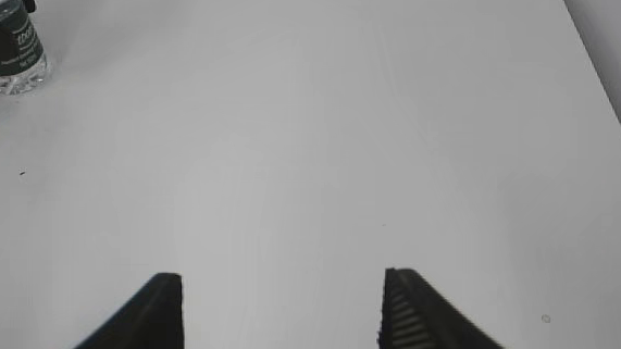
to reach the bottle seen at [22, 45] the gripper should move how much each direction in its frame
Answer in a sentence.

Move 221 millimeters left, 1 millimeter up and 386 millimeters forward.

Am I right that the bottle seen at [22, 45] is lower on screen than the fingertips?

No.

